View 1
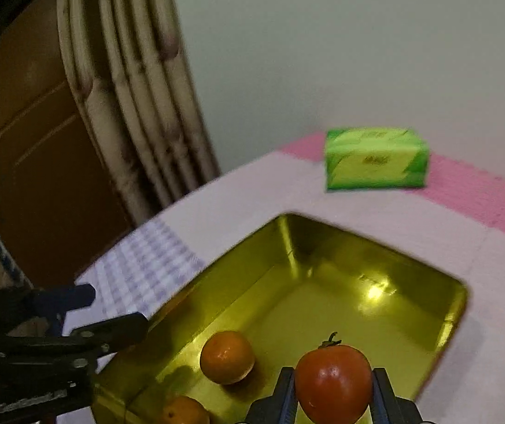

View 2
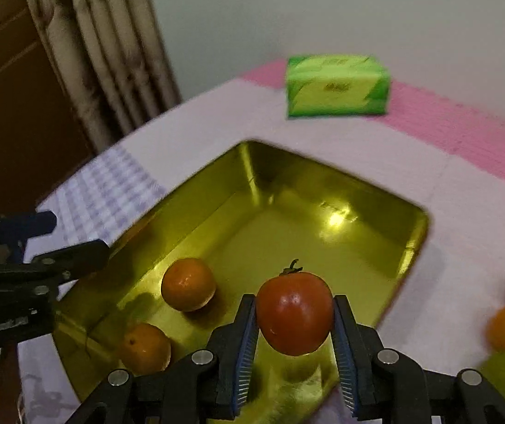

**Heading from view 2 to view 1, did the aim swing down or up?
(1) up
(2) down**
(1)

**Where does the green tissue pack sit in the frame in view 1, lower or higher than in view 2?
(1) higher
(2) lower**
(2)

